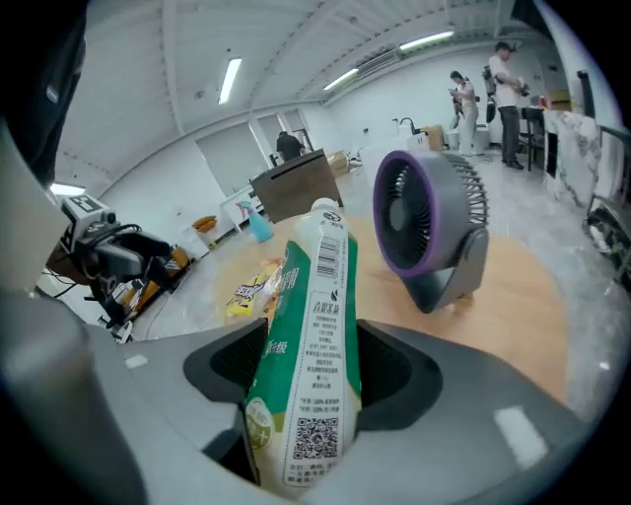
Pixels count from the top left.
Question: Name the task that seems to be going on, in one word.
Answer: Grasping

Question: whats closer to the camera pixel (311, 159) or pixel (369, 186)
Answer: Should be pixel (311, 159).

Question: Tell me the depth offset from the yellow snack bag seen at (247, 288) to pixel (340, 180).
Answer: By about 2.99 m.

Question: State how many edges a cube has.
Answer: 12 edges

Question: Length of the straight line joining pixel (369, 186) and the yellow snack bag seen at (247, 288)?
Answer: roughly 2.30 m

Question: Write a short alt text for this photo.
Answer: Gripper holding a bottle above a round table

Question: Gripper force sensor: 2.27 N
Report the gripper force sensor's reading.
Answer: The gripper force sensor reads 2.27 N.

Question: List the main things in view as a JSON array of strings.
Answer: ["green and white bottle", "grey and purple fan", "yellow snack bag", "blue spray bottle", "round wooden table", "gripper", "people", "ceiling lights"]

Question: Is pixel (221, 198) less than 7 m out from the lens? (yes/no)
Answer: yes

